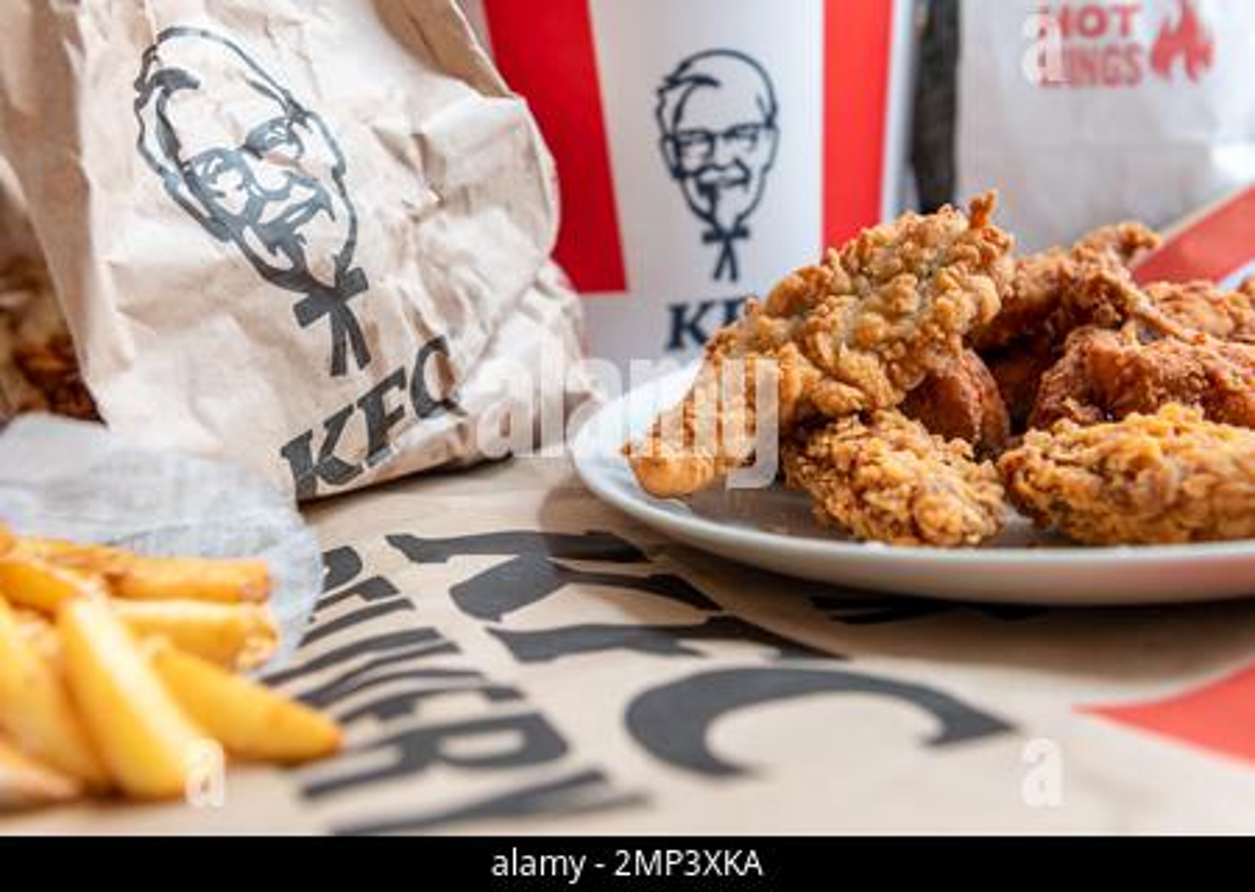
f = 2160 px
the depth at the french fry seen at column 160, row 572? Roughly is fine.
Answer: The camera is 0.52 metres from the french fry seen at column 160, row 572.
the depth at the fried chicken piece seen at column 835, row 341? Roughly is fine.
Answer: The camera is 0.58 metres from the fried chicken piece seen at column 835, row 341.
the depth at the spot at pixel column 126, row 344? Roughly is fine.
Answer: The camera is 0.61 metres from the spot at pixel column 126, row 344.
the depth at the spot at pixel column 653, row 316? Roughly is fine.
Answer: The camera is 0.80 metres from the spot at pixel column 653, row 316.
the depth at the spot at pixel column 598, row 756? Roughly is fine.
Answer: The camera is 0.47 metres from the spot at pixel column 598, row 756.
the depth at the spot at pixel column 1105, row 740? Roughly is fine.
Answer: The camera is 0.47 metres from the spot at pixel column 1105, row 740.
